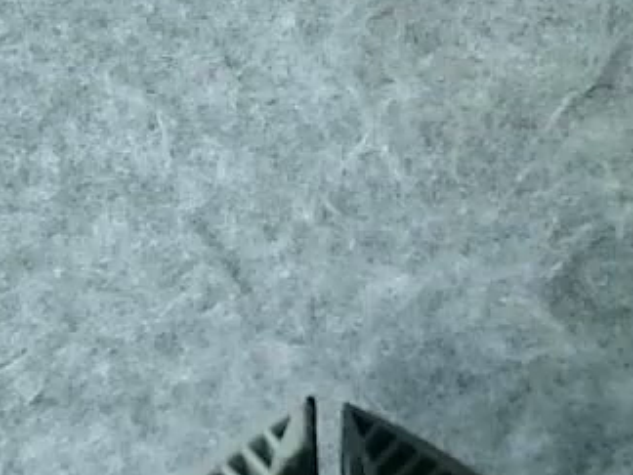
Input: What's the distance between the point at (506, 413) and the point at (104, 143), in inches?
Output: Around 4.1 inches.
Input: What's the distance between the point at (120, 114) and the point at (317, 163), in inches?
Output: Around 1.8 inches.
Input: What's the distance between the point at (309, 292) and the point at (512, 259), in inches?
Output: Around 1.6 inches.
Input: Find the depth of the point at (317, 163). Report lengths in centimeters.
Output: Around 18.6 centimeters.
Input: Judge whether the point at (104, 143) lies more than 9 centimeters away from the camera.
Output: Yes.
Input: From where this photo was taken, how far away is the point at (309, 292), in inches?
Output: Around 6.9 inches.
